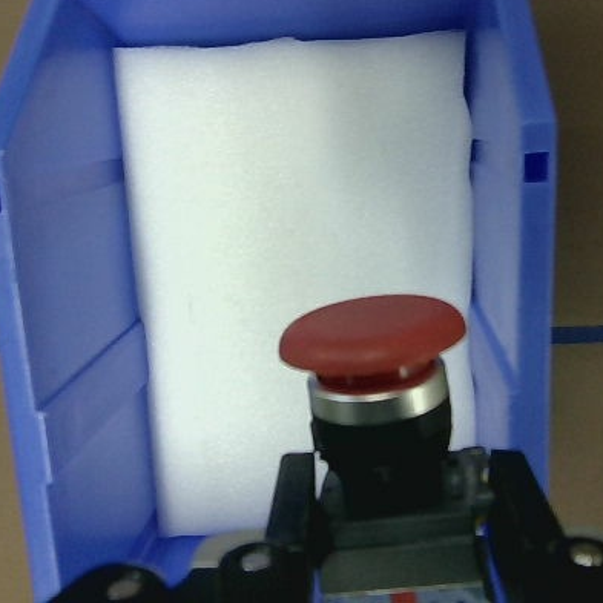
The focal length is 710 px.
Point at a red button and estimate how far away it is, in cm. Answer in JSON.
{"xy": [372, 335], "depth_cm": 13.2}
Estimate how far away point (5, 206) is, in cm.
25.1
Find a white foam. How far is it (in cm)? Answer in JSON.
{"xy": [292, 174], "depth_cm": 35.2}
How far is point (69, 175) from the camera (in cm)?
29.9
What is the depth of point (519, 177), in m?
0.24
